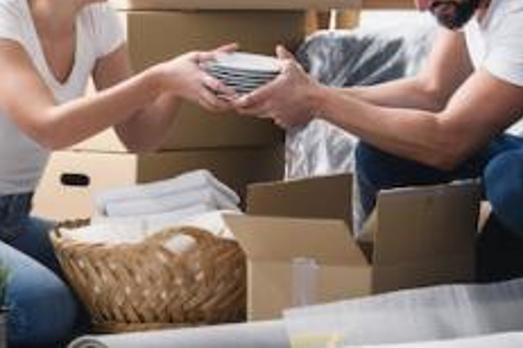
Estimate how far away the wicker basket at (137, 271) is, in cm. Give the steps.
Edges: (64, 274), (246, 274)
Actual size ≈ 30.2 cm
Apparent size = 246 - 64 = 182 px
Focal length ≈ 1950 px
Distance from the camera = focal length × actual size / apparent size = 1950 × 30.2 / 182 = 323.6 cm
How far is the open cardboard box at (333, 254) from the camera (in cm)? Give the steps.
Edges: (235, 238), (481, 191)
Actual size ≈ 38.8 cm
Apparent size = √((481 - 235)² + (238 - 191)²) = 250 px
Distance from the camera = focal length × actual size / apparent size = 1950 × 38.8 / 250 = 302.6 cm
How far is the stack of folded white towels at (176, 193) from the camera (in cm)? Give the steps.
Edges: (94, 203), (237, 193)
Actual size ≈ 25.1 cm
Apparent size = √((237 - 94)² + (203 - 193)²) = 143 px
Distance from the camera = focal length × actual size / apparent size = 1950 × 25.1 / 143 = 342.3 cm
